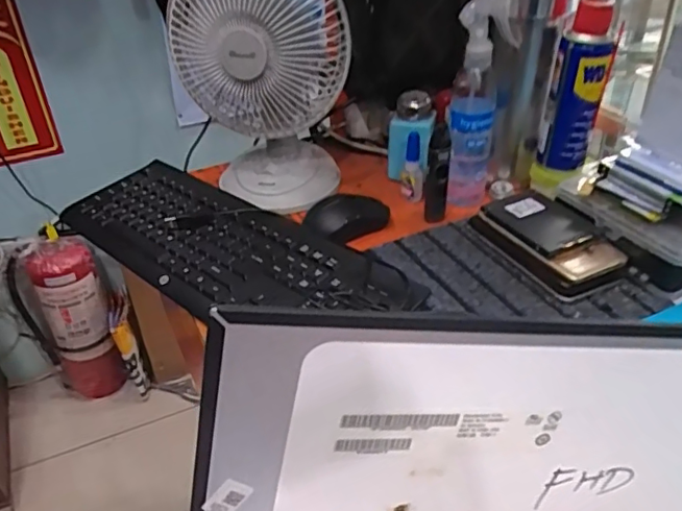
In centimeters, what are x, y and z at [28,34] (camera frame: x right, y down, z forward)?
(-63.6, -44.8, 119.5)

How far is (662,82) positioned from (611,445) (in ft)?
1.39

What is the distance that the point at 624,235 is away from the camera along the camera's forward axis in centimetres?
55.8

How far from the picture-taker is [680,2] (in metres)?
0.54

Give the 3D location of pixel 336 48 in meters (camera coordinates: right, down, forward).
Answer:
(-0.005, -0.207, 0.607)

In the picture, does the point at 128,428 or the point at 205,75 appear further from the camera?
the point at 128,428

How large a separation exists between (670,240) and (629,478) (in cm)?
34.5

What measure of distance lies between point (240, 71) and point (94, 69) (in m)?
0.82

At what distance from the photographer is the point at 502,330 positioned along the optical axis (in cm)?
19.3

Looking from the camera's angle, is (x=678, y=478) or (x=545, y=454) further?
(x=678, y=478)

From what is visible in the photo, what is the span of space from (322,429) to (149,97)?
1.31 meters

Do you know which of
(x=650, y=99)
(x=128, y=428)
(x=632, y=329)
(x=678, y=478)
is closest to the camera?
(x=632, y=329)

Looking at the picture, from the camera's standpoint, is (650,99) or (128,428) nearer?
(650,99)

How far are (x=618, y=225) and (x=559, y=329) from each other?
41.0cm

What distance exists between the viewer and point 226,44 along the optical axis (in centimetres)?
60.5

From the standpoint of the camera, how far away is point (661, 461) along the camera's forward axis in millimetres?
248

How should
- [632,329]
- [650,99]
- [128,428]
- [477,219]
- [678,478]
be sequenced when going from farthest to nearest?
[128,428] > [477,219] > [650,99] > [678,478] > [632,329]

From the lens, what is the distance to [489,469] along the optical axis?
22.7 cm

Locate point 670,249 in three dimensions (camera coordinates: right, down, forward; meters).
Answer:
(0.282, -0.004, 0.526)

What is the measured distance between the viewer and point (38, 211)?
142.4 cm

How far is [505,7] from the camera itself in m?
0.59

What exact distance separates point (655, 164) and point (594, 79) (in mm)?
100

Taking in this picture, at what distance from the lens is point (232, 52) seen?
1.993 feet
